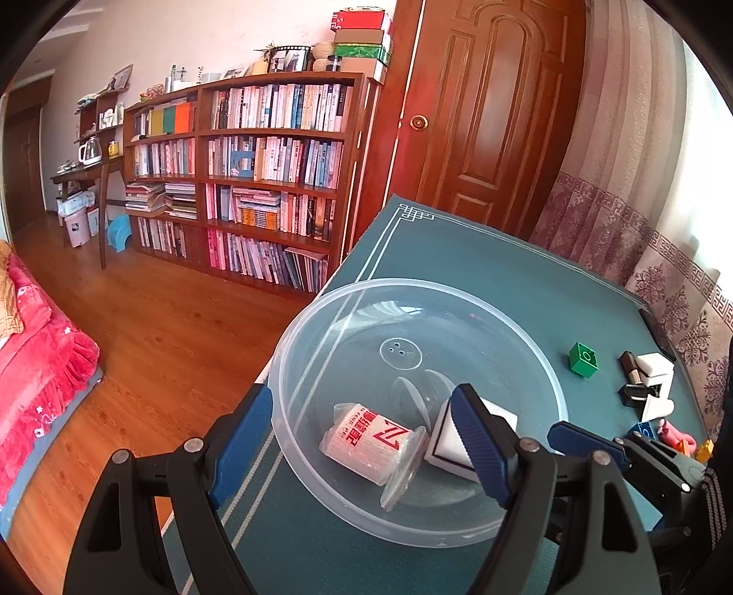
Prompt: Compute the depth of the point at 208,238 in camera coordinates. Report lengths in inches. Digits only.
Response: 54.8

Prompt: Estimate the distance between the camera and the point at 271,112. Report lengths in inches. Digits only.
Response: 37.7

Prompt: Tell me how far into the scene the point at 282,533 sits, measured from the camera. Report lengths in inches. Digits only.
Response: 4.7

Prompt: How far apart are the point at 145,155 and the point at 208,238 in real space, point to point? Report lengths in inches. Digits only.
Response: 31.3

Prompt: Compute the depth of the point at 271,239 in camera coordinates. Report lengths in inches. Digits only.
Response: 50.3

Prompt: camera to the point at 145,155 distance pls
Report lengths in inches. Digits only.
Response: 46.3

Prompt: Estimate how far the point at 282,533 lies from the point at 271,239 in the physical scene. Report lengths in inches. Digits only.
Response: 51.7

